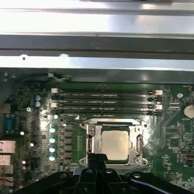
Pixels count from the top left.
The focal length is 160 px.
Operator: Say the depth of the cpu at x=115, y=142.
Robot: Estimated at 23.6cm.
Operator: Say the depth of the spot at x=17, y=107.
Robot: Estimated at 23.5cm.
Operator: Say the depth of the spot at x=8, y=162.
Robot: Estimated at 20.6cm.
Operator: Say the depth of the spot at x=181, y=59.
Robot: Estimated at 9.8cm.
Operator: Say the depth of the spot at x=127, y=180.
Robot: Estimated at 10.9cm.
Operator: Say the depth of the spot at x=30, y=116.
Robot: Estimated at 23.6cm.
Operator: camera distance: the spot at x=67, y=120 less than the spot at x=104, y=50?
Robot: no
